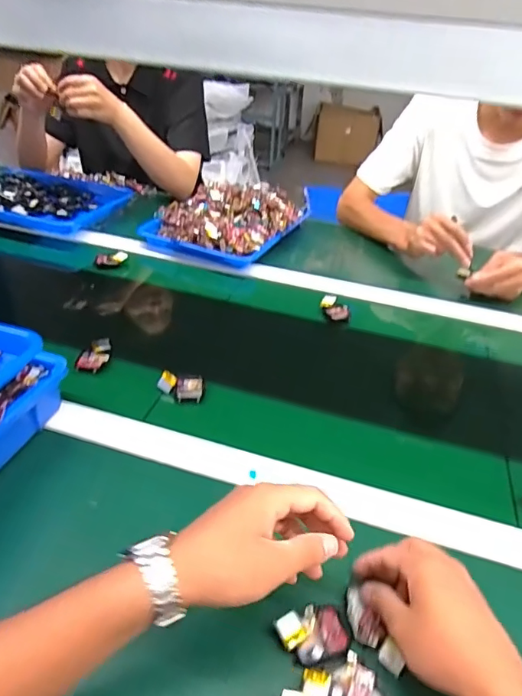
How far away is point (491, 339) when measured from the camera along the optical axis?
0.901 metres

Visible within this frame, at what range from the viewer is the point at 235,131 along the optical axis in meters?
1.739

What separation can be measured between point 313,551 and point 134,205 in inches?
36.50

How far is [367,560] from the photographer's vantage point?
410 millimetres

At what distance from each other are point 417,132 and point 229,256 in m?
0.490

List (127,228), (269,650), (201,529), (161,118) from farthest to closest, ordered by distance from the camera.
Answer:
(161,118), (127,228), (269,650), (201,529)

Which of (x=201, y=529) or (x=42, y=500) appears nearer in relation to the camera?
(x=201, y=529)

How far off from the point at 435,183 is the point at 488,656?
3.093ft

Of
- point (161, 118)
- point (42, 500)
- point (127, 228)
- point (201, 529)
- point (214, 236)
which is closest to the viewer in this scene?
point (201, 529)

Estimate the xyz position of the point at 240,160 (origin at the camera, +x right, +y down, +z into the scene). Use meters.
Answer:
(-0.072, -0.670, 1.745)

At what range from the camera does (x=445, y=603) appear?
0.336 metres

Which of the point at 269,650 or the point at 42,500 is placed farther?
the point at 42,500

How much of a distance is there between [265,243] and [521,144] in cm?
54.4

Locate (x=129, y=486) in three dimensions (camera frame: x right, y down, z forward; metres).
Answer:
(-0.132, 0.139, 0.491)

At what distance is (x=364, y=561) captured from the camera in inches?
16.16

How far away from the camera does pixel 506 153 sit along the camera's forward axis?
0.966 meters

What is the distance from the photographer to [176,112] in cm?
111.0

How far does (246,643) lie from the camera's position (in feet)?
1.206

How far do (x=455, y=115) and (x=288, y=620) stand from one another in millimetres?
964

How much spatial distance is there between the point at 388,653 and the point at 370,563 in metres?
0.064

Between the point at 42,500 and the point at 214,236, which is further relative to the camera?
the point at 214,236

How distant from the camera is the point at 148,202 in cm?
111.2

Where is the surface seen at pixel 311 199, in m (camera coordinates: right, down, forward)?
(0.235, -0.686, 2.255)
